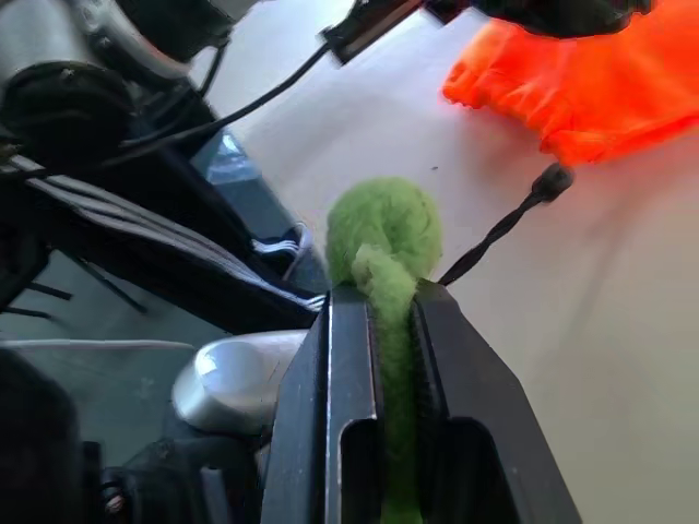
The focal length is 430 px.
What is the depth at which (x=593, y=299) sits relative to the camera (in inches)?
6.07

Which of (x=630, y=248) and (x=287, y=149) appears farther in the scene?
(x=287, y=149)

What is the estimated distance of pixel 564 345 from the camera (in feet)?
0.498

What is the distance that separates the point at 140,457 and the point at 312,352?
0.947 feet

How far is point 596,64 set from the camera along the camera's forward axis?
0.185 m

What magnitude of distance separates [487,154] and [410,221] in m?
0.138

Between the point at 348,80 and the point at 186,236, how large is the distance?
59.9 cm

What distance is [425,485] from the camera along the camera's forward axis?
67 mm

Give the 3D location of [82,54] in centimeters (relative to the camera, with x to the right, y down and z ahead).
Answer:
(-13.6, -10.7, 22.3)

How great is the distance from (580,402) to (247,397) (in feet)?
0.939

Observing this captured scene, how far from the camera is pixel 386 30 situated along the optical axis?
6.64 inches

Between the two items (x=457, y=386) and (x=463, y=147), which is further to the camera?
(x=463, y=147)

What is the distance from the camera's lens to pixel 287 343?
0.426 metres

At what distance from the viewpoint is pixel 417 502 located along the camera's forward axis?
0.070 metres

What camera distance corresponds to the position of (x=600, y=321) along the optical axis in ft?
0.493

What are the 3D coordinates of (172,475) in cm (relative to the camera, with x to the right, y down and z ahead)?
(-11.4, 14.1, 28.1)
